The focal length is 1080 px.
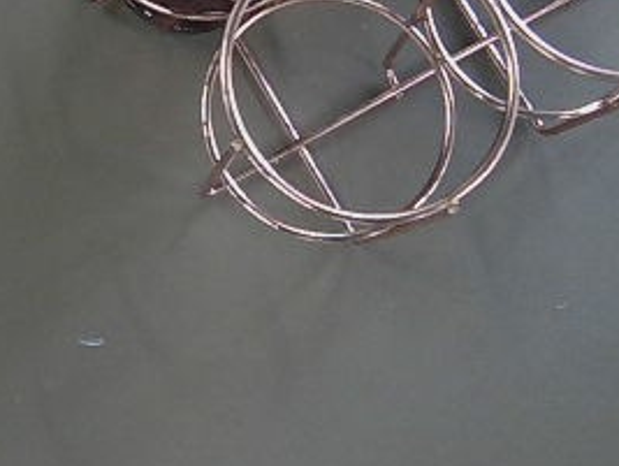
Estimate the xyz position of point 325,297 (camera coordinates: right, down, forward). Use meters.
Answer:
(0.006, 0.025, 0.419)

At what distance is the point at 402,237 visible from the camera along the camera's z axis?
42.7 cm

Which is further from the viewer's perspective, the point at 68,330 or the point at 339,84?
the point at 339,84

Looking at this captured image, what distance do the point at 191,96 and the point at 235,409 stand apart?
12.1 cm

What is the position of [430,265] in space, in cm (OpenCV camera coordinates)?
(4.6, 1.2, 42.8)

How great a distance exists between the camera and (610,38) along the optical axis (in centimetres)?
45.1

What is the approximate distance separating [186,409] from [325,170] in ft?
0.347

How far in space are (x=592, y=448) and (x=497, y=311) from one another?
0.062 meters

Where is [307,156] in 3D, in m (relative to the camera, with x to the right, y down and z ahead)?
(-0.001, -0.030, 0.419)

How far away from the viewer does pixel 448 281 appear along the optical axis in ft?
1.406

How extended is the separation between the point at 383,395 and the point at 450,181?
0.087 meters

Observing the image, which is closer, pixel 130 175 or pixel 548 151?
pixel 130 175

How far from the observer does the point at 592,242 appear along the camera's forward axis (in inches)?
17.38

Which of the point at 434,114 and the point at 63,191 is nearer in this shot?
the point at 63,191

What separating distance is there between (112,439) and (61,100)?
12.9cm

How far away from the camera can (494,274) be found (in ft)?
1.419

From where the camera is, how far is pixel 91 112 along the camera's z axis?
40.8 cm

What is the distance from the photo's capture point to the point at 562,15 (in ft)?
1.469

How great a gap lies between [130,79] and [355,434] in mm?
160

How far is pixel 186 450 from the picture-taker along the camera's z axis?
1.321 ft

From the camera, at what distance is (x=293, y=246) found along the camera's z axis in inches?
16.46
